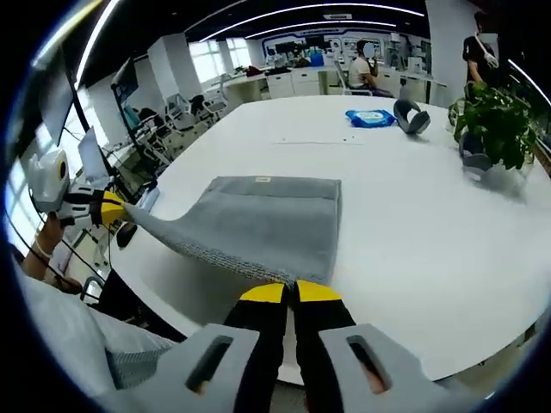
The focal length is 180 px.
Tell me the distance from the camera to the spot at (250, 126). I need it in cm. 75
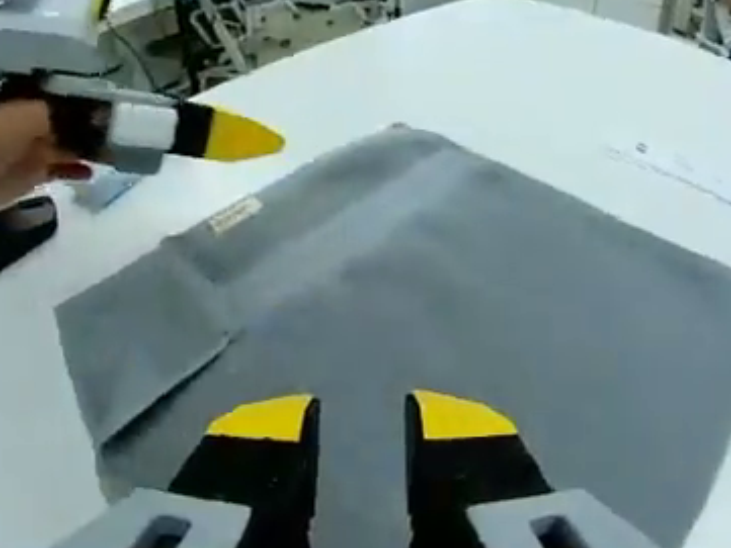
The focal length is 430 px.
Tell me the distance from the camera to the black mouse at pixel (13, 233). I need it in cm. 28
